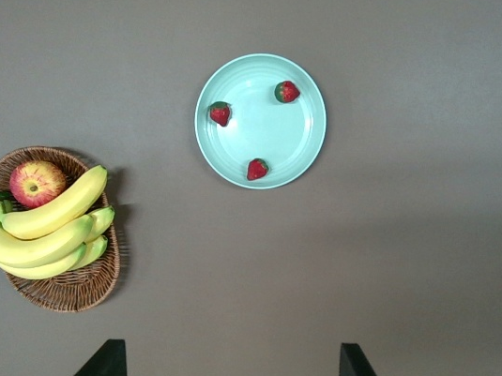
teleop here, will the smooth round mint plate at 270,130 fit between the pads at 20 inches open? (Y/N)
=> Y
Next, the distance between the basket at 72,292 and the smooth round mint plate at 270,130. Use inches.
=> 17.1 inches
